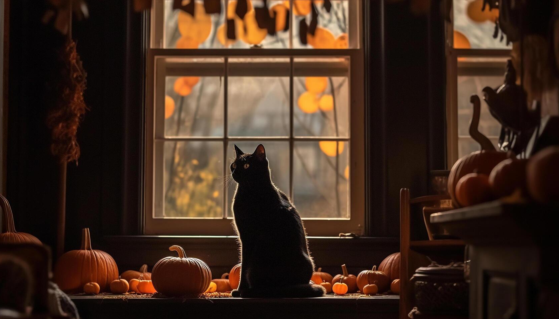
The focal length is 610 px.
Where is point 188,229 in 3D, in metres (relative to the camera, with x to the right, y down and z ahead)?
(-0.52, 0.40, 3.47)

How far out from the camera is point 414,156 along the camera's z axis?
337 centimetres

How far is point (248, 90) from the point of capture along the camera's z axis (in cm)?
354

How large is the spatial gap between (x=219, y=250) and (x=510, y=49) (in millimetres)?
2055

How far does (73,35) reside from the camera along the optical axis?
3439 mm

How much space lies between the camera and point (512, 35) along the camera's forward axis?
2077 millimetres

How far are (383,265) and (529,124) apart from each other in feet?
4.80

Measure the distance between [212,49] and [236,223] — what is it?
1.13 meters

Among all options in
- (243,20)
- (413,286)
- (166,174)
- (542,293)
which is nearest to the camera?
(542,293)

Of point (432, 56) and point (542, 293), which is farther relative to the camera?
point (432, 56)

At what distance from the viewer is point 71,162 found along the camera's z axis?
134 inches

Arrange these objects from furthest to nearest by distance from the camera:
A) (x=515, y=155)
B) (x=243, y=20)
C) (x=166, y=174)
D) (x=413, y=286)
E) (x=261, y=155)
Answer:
(x=166, y=174)
(x=261, y=155)
(x=413, y=286)
(x=515, y=155)
(x=243, y=20)

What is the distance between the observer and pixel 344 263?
3328 mm

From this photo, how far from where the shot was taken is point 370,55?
3443 mm

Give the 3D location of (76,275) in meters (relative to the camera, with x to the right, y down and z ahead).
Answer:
(-1.01, 0.58, 3.02)

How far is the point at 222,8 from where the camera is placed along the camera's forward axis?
3585 millimetres

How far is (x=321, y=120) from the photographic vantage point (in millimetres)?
3524

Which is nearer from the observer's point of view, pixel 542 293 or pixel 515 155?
pixel 542 293

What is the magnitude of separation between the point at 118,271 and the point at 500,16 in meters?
2.33

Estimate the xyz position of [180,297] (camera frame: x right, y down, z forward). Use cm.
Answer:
(-46, 64, 280)

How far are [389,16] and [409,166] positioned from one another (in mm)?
851

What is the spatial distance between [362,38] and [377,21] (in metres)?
0.13

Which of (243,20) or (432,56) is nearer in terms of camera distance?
(243,20)
